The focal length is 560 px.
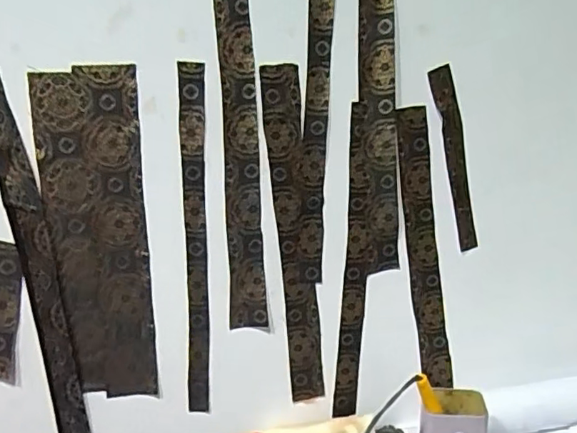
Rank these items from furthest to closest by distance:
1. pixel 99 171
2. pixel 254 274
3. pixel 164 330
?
1. pixel 164 330
2. pixel 254 274
3. pixel 99 171

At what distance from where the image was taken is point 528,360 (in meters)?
0.886

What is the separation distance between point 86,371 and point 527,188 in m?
0.636

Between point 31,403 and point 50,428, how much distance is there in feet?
0.135

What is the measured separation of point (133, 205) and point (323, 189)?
23.7cm

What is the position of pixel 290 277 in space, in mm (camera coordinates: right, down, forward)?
(2, 81, 744)

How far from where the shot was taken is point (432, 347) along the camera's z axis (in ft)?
2.673

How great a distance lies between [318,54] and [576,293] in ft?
1.750

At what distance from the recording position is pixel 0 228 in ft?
2.115

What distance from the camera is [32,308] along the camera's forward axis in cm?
67.5

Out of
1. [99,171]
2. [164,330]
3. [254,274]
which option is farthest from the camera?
[164,330]

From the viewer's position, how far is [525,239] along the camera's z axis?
2.628 ft

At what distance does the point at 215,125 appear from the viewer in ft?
2.232

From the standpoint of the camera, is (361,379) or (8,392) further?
(361,379)

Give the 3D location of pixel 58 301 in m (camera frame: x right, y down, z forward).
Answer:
(-0.277, 0.102, 0.680)

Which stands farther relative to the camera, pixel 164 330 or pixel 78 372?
pixel 164 330

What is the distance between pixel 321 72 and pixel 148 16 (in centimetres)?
21.7

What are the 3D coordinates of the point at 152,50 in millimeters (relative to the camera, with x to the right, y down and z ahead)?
(-154, -187, 636)

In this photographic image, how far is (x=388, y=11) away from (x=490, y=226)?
0.325m

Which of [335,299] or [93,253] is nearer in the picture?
[93,253]

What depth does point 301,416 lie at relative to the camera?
0.775m

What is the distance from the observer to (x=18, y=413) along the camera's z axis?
0.707 meters

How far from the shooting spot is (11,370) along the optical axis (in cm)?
67.9
